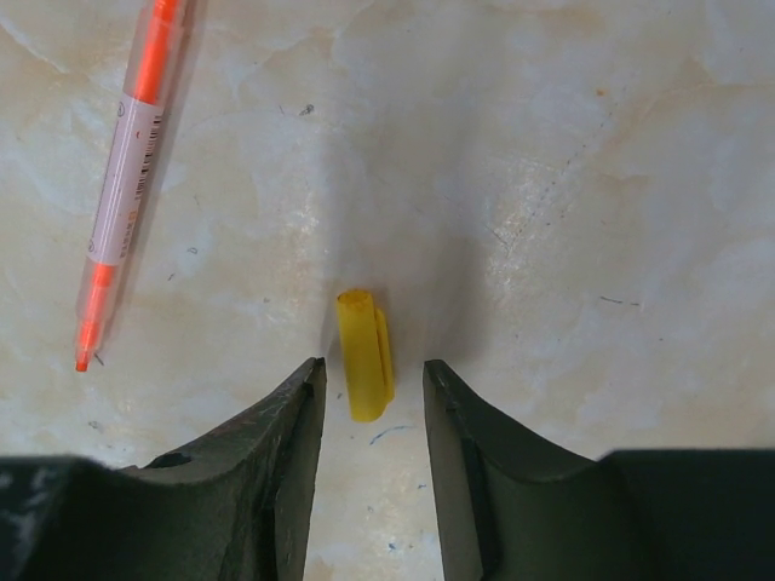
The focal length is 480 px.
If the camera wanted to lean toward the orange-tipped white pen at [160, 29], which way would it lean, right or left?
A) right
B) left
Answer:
B
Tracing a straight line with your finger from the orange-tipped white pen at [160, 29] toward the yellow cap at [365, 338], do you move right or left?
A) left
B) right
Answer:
B
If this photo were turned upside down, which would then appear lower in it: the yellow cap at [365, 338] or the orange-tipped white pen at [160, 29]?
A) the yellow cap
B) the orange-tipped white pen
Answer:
B
